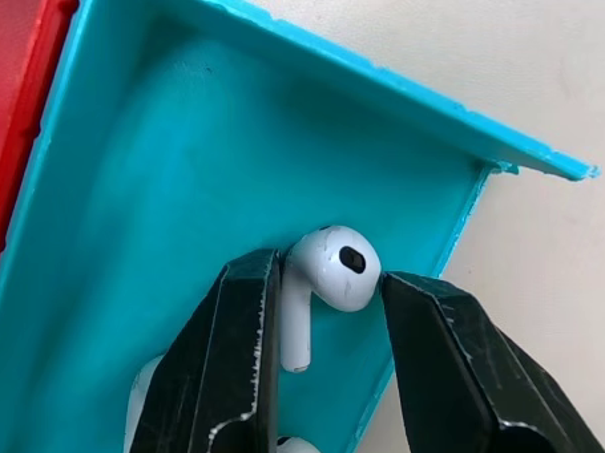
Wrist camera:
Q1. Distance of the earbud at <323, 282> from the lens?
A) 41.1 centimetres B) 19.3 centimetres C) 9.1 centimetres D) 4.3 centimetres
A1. C) 9.1 centimetres

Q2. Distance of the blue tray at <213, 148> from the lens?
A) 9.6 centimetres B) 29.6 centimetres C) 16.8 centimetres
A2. A) 9.6 centimetres

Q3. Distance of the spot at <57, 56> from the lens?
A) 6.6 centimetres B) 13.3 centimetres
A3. A) 6.6 centimetres

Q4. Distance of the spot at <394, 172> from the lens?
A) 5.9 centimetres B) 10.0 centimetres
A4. B) 10.0 centimetres

